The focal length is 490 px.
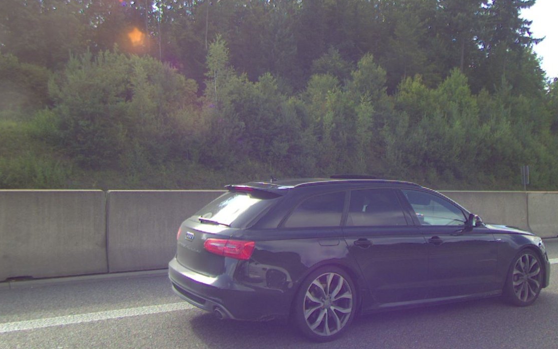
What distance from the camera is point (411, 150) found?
41.5m

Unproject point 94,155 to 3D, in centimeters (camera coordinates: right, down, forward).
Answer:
(-1046, -104, 2775)

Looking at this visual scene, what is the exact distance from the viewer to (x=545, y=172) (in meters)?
50.6

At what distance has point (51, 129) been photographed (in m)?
28.7

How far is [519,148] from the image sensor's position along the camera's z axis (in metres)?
49.6

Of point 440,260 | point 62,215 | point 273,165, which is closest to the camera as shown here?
point 440,260

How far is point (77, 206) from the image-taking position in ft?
23.3

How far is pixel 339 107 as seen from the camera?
40.6m

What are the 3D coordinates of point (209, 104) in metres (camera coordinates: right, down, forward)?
(-4.58, -4.38, 32.32)

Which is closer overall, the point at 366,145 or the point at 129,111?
the point at 129,111

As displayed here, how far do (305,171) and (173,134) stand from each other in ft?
30.4

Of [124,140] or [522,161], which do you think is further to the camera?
[522,161]

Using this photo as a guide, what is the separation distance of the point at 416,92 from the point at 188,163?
27.2 meters

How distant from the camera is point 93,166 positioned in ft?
92.0

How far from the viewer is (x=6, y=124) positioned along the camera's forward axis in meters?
29.3

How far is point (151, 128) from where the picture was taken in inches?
1163

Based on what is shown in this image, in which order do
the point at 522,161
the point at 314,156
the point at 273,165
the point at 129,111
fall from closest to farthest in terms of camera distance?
the point at 129,111 → the point at 273,165 → the point at 314,156 → the point at 522,161

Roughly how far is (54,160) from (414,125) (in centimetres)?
2879

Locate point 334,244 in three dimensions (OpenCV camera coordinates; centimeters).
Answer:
(50, 61, 448)

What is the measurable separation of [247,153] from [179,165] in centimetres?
561

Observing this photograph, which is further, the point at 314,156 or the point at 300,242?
the point at 314,156

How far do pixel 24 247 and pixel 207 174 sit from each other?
79.0ft

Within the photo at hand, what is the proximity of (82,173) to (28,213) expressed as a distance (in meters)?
21.9
